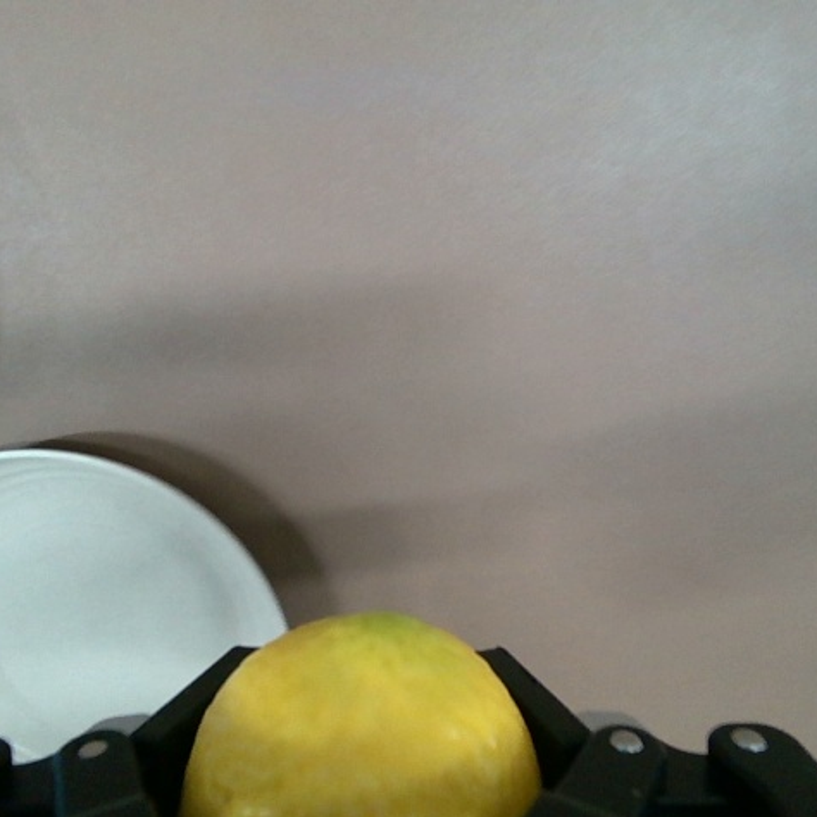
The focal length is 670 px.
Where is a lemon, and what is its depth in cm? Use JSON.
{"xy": [367, 719], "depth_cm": 10.7}
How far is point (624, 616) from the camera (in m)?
0.308
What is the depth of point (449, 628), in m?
0.313
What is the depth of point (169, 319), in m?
0.279
